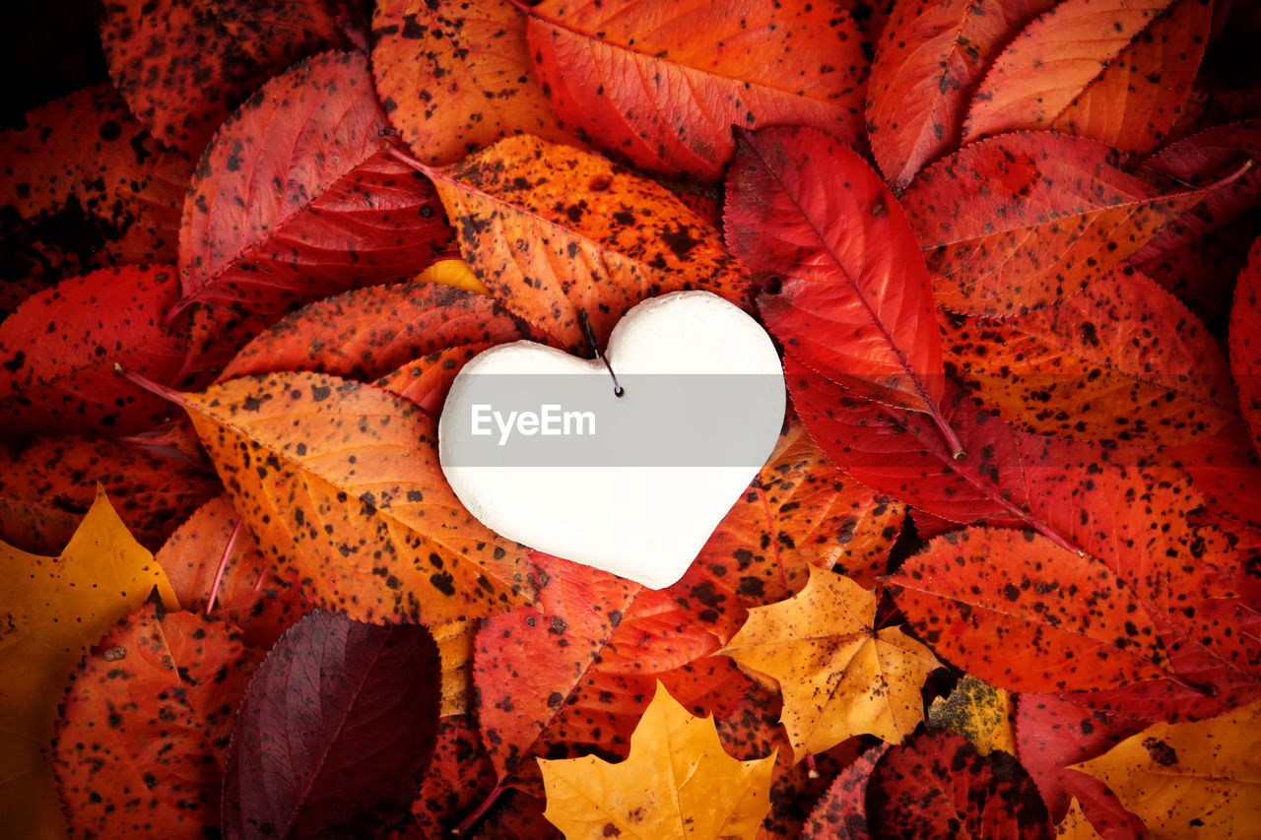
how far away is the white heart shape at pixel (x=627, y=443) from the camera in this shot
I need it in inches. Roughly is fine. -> 9 inches from the camera.
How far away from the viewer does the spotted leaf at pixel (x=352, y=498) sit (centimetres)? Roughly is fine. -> Estimated at 23 centimetres.
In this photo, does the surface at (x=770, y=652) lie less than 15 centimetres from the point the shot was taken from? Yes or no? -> No.
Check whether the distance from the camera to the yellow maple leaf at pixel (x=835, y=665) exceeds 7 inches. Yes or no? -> Yes.
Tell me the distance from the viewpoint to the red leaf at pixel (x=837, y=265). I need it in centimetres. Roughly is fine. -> Looks like 23 centimetres.
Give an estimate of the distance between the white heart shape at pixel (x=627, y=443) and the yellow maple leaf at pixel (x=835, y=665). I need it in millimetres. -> I'd say 69 millimetres.
